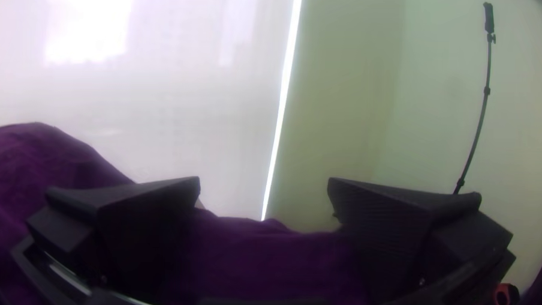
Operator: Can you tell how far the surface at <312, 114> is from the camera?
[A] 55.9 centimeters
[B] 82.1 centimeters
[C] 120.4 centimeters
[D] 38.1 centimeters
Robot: [A] 55.9 centimeters
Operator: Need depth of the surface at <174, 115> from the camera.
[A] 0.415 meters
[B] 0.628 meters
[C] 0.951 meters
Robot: [A] 0.415 meters
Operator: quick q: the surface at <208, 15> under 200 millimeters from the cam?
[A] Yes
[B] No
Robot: [B] No
